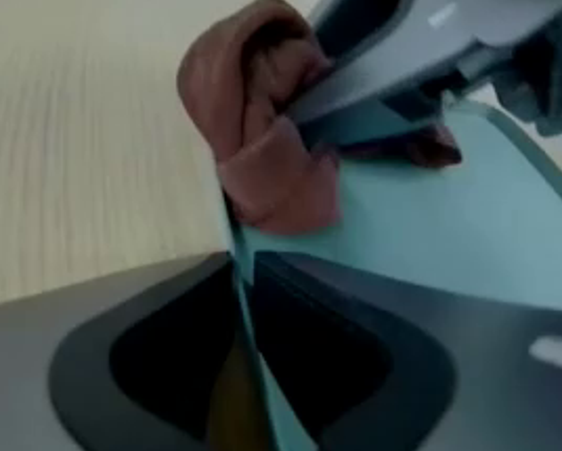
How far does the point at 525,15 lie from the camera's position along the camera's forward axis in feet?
0.214

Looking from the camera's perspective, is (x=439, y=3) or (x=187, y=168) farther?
(x=187, y=168)

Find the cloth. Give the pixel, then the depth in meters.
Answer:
(254,105), 0.125 meters

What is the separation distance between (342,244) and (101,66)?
0.168 metres

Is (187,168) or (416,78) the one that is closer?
(416,78)

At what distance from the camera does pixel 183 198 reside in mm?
134

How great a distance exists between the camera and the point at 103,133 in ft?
0.435

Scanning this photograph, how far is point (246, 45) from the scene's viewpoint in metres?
0.118

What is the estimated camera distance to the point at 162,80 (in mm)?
167

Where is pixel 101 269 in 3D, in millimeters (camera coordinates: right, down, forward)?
(-61, 19, 106)

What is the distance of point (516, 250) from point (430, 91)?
14.1 centimetres

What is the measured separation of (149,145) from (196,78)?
0.042 m

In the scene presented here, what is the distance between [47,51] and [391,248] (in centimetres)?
22.7

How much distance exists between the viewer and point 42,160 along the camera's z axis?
0.113 m

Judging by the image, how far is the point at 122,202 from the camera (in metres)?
0.121

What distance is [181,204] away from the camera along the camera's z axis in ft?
0.432

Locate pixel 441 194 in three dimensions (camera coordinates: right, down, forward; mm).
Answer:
(100, -15, 194)
